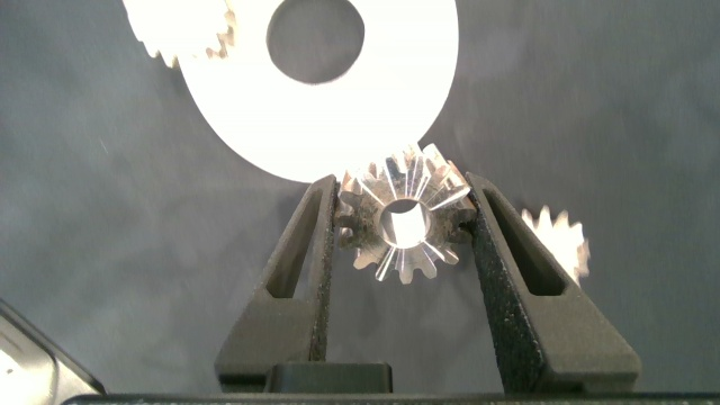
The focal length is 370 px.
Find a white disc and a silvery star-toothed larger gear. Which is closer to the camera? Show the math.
White disc: at (306, 129), depth: about 19.1 cm
Silvery star-toothed larger gear: at (403, 236), depth: about 11.0 cm
Compare the depths: 11.0 < 19.1
Closer to the camera: silvery star-toothed larger gear
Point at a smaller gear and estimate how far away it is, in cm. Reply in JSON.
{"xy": [560, 236], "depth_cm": 18.2}
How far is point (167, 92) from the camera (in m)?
0.192
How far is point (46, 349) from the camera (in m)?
0.261
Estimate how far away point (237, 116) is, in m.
0.190
